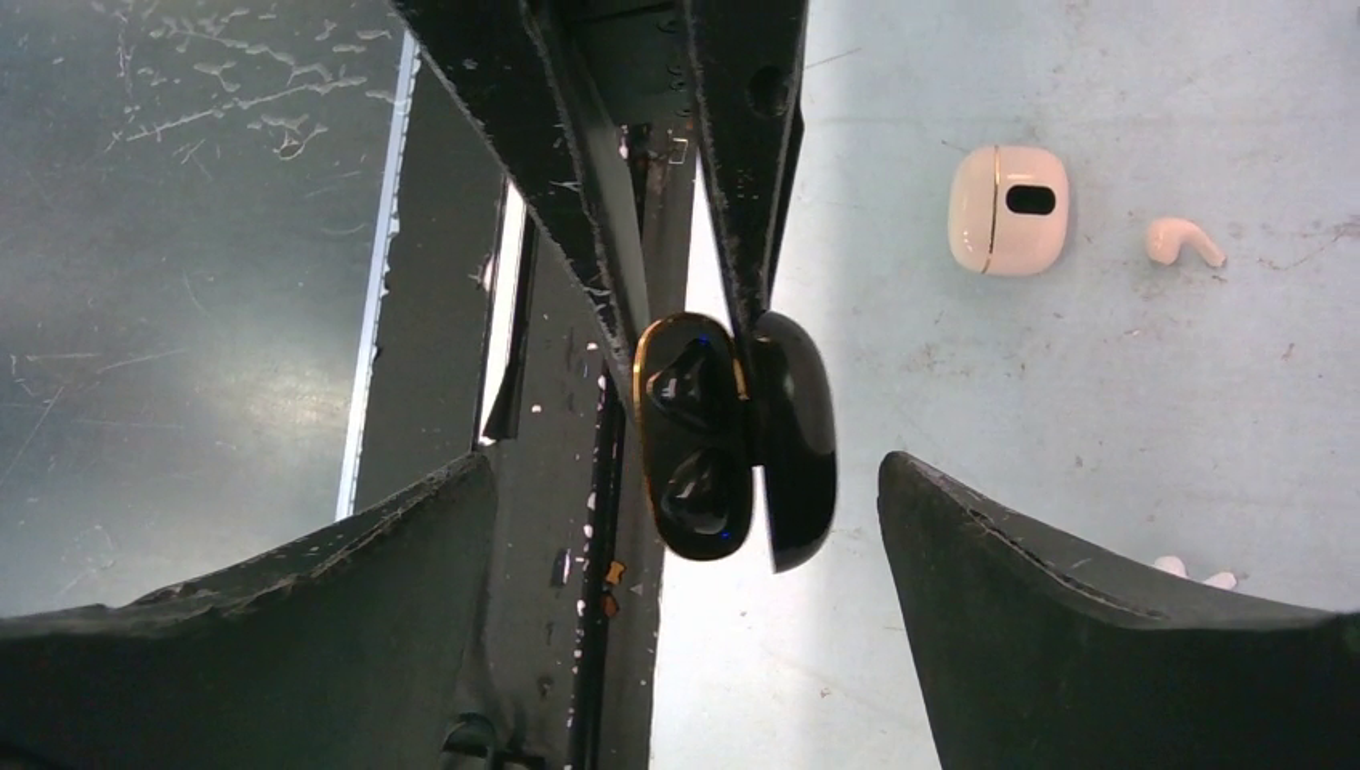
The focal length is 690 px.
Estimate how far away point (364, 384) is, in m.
0.336
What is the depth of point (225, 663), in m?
0.064
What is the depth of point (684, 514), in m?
0.141
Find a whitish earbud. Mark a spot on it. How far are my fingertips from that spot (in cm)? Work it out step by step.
Where the fingertips would meet: pixel (682, 469), depth ≈ 14.9 cm
Whitish earbud: pixel (1173, 233), depth ≈ 27.0 cm
Forward = object depth - fingertip depth = 27.0 - 14.9 = 12.1 cm
Right of the fingertips ≈ 19.3 cm
Down from the fingertips ≈ -7.8 cm
Straight-line distance = sqrt(forward^2 + right^2 + down^2) = sqrt(12.1^2 + 19.3^2 + (-7.8)^2) = 24.1 cm
